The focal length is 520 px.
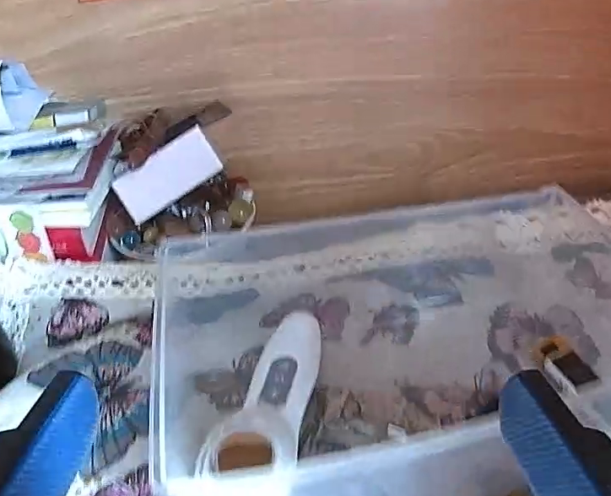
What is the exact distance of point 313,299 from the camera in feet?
1.122

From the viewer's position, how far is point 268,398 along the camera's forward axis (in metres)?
0.246

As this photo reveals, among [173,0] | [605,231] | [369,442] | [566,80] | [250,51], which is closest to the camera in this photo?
[369,442]

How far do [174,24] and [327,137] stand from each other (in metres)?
0.149

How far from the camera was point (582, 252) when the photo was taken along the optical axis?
1.206ft

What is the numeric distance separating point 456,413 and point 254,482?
14.0cm

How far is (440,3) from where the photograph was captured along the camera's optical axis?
360 millimetres

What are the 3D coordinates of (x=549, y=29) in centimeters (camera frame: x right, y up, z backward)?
(20.8, 18.4, -37.8)

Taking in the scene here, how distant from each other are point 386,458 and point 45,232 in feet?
0.796

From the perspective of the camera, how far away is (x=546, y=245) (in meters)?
0.379

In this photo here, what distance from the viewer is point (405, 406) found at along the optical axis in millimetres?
264

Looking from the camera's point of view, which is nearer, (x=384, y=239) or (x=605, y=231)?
(x=605, y=231)

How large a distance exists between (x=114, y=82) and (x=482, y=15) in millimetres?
292

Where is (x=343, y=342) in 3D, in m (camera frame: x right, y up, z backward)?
(0.023, -0.057, -0.309)

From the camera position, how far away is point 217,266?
32.9 cm

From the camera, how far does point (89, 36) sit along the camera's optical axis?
1.102ft

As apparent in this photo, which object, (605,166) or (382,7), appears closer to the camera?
(382,7)

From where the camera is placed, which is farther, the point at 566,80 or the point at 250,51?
the point at 566,80

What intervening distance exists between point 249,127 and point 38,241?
0.183 m

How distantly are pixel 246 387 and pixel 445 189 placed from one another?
26.4 centimetres

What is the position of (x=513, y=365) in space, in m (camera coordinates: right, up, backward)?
(0.122, -0.069, -0.282)

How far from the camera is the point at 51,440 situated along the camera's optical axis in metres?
0.087

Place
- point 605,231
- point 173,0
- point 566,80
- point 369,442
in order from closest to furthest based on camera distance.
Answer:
point 369,442 → point 605,231 → point 173,0 → point 566,80
